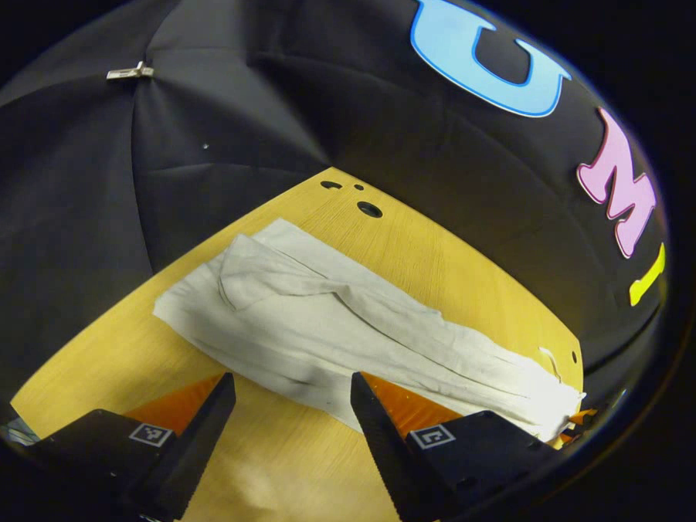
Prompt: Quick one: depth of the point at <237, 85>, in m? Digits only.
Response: 0.361

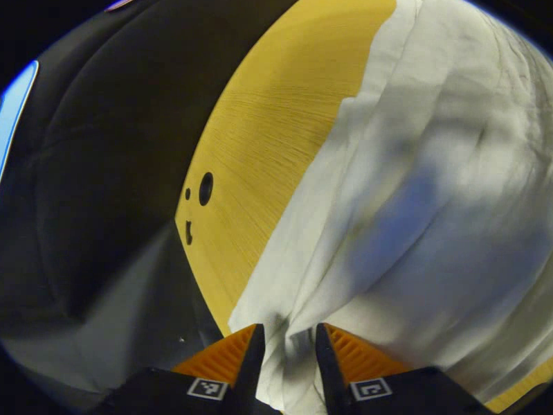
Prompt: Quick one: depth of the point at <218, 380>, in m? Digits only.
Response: 0.059

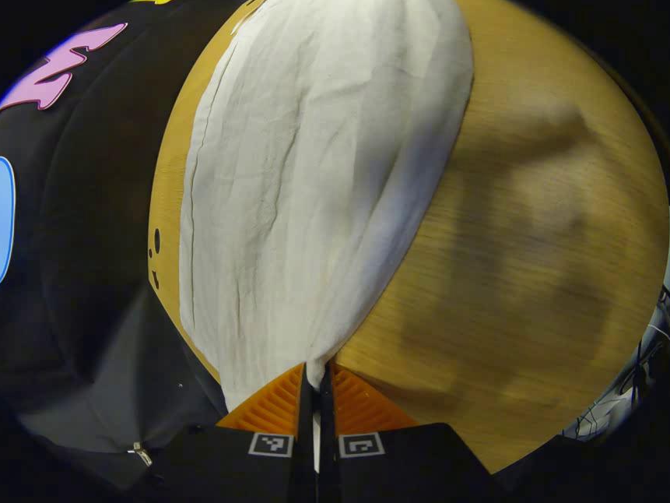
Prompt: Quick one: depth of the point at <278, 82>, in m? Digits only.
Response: 0.154

